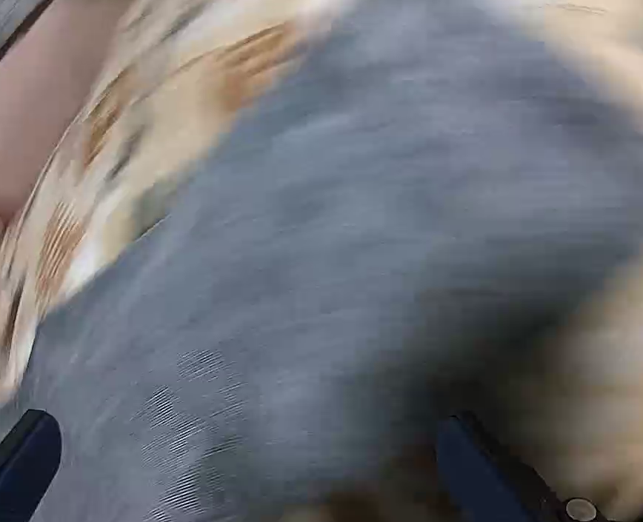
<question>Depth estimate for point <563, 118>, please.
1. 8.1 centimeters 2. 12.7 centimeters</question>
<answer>2.</answer>
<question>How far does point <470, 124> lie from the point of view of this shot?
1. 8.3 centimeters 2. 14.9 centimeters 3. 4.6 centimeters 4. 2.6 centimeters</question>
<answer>2.</answer>
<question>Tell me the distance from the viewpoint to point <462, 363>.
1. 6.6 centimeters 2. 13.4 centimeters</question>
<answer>2.</answer>
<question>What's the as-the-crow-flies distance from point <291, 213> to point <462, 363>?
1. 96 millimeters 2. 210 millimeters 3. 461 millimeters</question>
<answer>1.</answer>
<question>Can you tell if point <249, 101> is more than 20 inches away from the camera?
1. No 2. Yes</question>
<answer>1.</answer>
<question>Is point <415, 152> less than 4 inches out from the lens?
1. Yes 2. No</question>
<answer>2.</answer>
